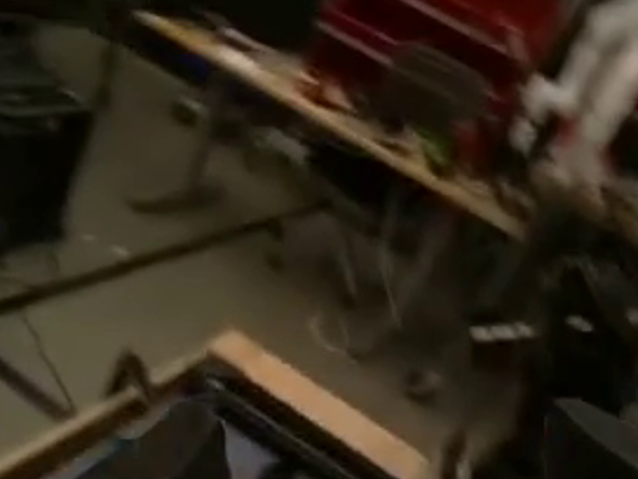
Query: How much further from the camera does the spot at pixel x=345, y=250 appear to be than the spot at pixel x=301, y=419, in meters? A rough figure will do.
Result: 2.8 meters behind.
Query: How much further from the camera does the spot at pixel x=216, y=181 appear to be than the spot at pixel x=3, y=181, in meters? A rough figure will do.
Result: 1.5 meters behind.
Query: Could you estimate how far the spot at pixel x=528, y=41 is from the camera, in meters? A rough figure will do.
Result: The depth is 3.4 meters.
Query: Distance between the spot at pixel x=301, y=419 and the spot at pixel x=216, y=181 please
Use meters. A rough figure will do.
Result: Around 3.1 meters.
